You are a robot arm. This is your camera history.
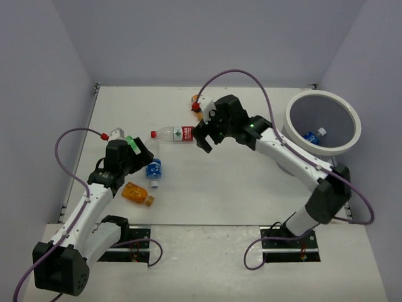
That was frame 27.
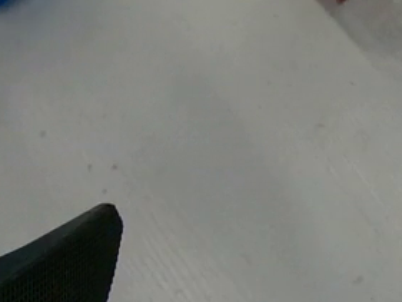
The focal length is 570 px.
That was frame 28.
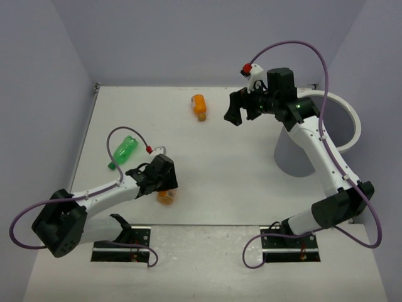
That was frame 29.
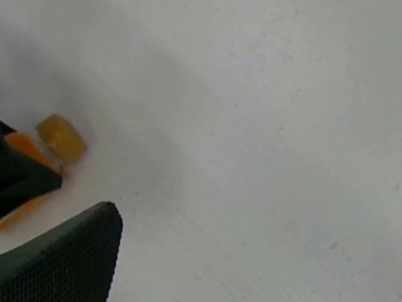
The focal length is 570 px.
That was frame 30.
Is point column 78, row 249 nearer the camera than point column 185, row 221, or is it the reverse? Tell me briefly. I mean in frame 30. Point column 78, row 249 is closest.
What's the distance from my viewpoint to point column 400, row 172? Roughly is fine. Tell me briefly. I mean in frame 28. Looks like 35 cm.
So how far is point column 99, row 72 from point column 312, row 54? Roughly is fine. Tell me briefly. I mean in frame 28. About 14 cm.
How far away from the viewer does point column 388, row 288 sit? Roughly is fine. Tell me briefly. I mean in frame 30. It's about 41 cm away.
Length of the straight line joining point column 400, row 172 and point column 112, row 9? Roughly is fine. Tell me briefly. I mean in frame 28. roughly 21 cm
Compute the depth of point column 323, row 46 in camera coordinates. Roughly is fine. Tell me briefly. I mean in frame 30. 45 cm from the camera.
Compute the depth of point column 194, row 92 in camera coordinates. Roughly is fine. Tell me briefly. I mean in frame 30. 48 cm.
